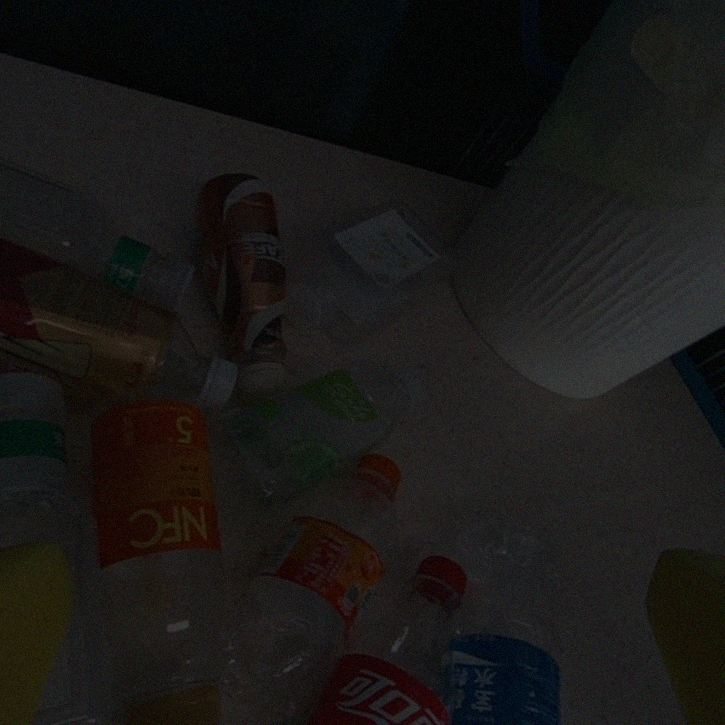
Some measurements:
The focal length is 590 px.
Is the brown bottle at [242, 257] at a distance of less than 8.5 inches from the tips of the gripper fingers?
no
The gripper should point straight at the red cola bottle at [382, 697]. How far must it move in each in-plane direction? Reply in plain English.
Move the gripper 0.5 inches right and 7.3 inches down.
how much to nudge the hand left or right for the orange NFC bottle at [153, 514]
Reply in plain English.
I'd say 3.7 inches left.
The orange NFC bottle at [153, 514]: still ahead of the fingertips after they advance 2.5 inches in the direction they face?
yes
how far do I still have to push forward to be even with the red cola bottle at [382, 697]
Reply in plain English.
Around 4.0 inches to go.
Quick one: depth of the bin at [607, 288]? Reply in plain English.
Its depth is about 18.1 inches.
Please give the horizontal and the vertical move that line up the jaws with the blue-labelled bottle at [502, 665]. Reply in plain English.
3.0 inches right and 8.2 inches down, then it's aligned.
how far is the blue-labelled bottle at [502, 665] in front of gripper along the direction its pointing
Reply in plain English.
I'd say 5.3 inches.
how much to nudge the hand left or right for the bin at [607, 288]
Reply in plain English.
Approximately 7.7 inches right.
